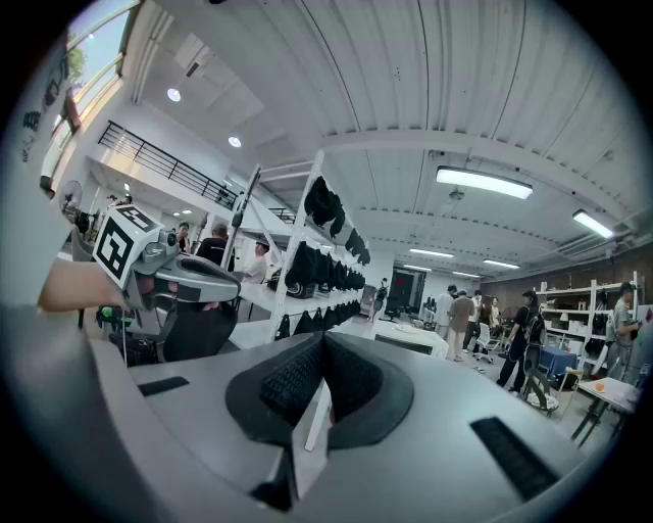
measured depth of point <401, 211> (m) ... 3.05
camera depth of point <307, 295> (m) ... 1.23
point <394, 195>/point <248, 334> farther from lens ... point <394, 195>
